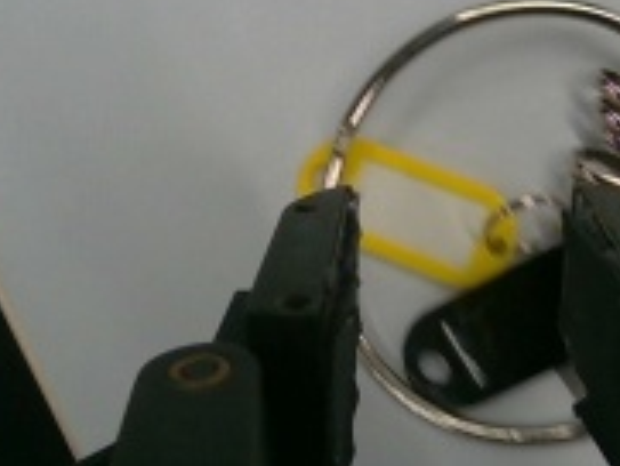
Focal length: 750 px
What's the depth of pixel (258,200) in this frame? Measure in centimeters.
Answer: It's about 16.6 cm away.
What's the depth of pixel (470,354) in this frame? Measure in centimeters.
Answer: It's about 14.6 cm away.
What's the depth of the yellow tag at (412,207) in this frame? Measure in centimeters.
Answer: It's about 15.7 cm away.
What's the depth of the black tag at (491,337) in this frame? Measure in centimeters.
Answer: It's about 14.3 cm away.
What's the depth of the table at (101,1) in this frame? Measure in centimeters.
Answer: It's about 17.9 cm away.
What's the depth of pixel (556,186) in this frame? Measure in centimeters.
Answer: It's about 15.3 cm away.
